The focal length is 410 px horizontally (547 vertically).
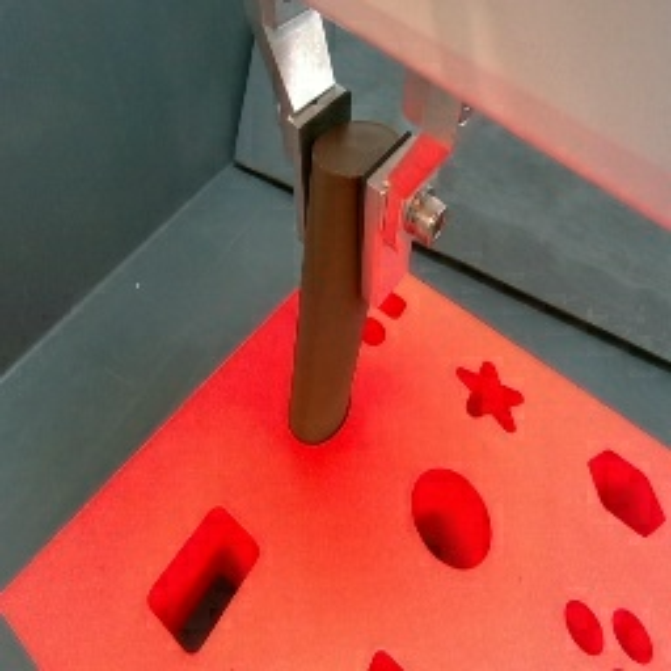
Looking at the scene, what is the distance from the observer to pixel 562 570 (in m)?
0.17

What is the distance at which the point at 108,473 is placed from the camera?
8.30 inches

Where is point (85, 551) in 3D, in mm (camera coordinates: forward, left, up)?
(142, 85, -57)

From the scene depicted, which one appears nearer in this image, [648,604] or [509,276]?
[648,604]

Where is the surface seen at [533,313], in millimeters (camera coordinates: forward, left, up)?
(351, -177, 14)

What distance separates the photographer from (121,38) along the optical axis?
0.903ft

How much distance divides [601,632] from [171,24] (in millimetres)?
381

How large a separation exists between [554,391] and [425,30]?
19.9 centimetres

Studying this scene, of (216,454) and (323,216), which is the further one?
(216,454)

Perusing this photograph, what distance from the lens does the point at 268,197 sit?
1.257ft

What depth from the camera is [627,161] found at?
6.2cm

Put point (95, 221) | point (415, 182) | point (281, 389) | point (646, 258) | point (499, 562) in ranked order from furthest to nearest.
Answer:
point (646, 258)
point (95, 221)
point (281, 389)
point (499, 562)
point (415, 182)

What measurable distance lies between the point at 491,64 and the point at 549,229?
32.5cm

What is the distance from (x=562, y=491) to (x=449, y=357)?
7.3 centimetres

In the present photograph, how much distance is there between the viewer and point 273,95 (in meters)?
0.39

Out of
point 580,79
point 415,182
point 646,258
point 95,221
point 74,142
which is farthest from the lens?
point 646,258

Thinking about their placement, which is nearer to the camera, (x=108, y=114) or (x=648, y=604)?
(x=648, y=604)

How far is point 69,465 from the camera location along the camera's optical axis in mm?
209

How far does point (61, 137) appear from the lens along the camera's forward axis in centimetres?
24.7

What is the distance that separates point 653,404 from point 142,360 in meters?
0.37

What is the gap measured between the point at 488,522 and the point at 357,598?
0.216 ft

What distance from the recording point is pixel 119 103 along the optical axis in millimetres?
281

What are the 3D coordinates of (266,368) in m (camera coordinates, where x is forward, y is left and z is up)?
(0.203, 0.031, -0.012)
